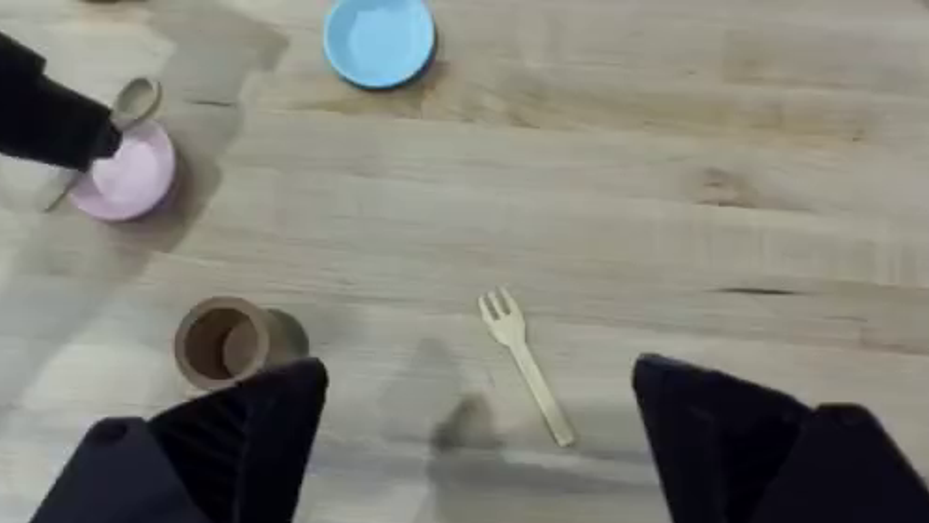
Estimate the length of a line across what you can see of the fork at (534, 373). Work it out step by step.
True size ≈ 11.3 cm
Edge pixels: (489, 293), (574, 442)
Size in the image = √((574 - 489)² + (442 - 293)²) = 172 px
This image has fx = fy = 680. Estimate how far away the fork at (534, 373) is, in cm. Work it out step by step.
Distance = focal length · true size / size in the image = 680 · 11.3 / 172 = 44.7 cm
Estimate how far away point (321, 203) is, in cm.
47.5
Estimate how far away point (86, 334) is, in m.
0.467
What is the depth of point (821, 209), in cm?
46.3
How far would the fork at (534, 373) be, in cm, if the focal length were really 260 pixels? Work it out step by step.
Distance = focal length · true size / size in the image = 260 · 11.3 / 172 = 17.1 cm
